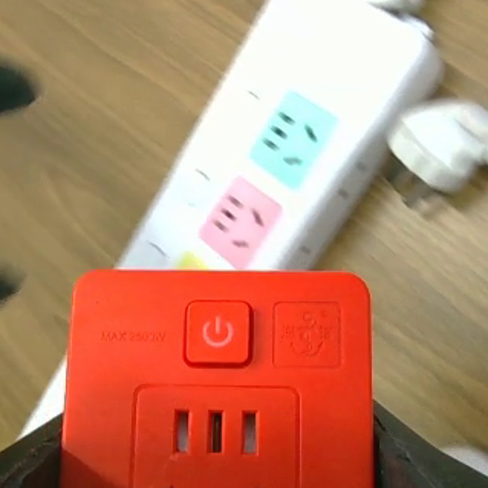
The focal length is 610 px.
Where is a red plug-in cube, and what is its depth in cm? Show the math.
Location: (217, 418)
Edges: (64, 426), (370, 429)
Apparent span = √((370 − 64)² + (429 − 426)²) = 306 px
Physical span ≈ 5.7 cm
Depth = focal length × physical span ÷ apparent span = 610 × 5.7 ÷ 306 = 11.4 cm
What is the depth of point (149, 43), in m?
0.340
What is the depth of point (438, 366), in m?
0.250
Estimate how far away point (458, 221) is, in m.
0.248
